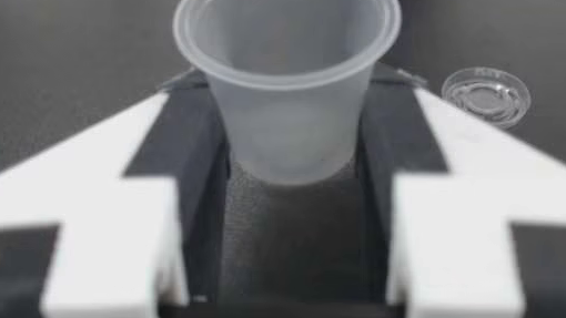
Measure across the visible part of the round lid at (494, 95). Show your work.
Actual span ≈ 4.3 cm
Opposite edges: (451, 74), (526, 111)
Apparent span = sqrt((526 - 451)^2 + (111 - 74)^2) = 84 px
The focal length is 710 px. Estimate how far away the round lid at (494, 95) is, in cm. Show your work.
Distance = focal length * actual span / apparent span = 710 * 4.3 / 84 = 36.3 cm
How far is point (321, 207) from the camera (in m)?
0.327
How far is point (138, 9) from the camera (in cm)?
45.4
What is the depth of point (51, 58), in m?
0.419
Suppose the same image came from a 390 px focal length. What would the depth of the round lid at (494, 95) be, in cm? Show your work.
Distance = focal length * actual span / apparent span = 390 * 4.3 / 84 = 20.0 cm
